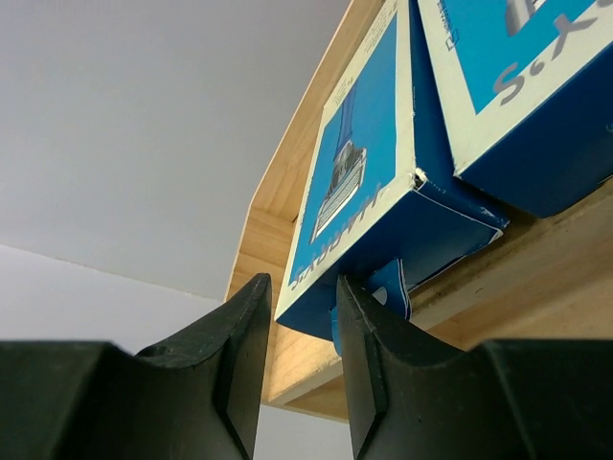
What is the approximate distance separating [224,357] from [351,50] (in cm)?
24.9

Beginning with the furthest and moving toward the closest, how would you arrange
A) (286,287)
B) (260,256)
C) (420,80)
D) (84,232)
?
(84,232)
(260,256)
(286,287)
(420,80)

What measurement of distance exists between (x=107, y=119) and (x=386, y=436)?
532 millimetres

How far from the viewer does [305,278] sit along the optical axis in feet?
0.535

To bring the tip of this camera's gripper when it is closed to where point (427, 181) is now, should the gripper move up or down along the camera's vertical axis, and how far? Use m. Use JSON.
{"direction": "up", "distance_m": 0.031}

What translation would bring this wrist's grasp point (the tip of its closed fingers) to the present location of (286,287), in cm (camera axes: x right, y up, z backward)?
(-0.6, -1.0, -3.4)

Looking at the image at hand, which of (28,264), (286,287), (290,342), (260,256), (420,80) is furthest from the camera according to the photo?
(28,264)

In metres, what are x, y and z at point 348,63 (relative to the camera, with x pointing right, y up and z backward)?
(0.032, 0.119, -0.272)

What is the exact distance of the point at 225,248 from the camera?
0.686 meters

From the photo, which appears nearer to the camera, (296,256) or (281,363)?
(296,256)

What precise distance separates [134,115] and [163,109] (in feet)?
0.139

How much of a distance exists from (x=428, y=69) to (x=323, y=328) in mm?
119

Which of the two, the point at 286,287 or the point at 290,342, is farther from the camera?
the point at 290,342

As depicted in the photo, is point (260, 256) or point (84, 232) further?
point (84, 232)

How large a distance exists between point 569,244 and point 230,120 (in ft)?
1.384

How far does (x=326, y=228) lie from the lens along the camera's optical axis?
164 millimetres

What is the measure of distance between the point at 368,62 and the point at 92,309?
73.5 cm

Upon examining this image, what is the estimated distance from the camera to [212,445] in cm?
6.9

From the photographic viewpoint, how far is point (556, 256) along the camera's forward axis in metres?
0.119

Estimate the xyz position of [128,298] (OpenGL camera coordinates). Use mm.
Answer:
(-363, -144, -774)

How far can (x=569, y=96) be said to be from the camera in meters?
0.079

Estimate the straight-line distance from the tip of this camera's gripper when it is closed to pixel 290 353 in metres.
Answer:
0.159

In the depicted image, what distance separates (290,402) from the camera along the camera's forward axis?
1.013 ft

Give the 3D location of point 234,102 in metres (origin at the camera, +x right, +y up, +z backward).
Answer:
(-0.085, 0.152, -0.452)

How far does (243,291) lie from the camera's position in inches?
4.75

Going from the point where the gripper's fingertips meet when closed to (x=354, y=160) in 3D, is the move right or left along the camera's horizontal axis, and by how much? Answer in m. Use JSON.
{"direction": "right", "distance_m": 0.025}

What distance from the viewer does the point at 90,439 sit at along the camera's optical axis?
35mm
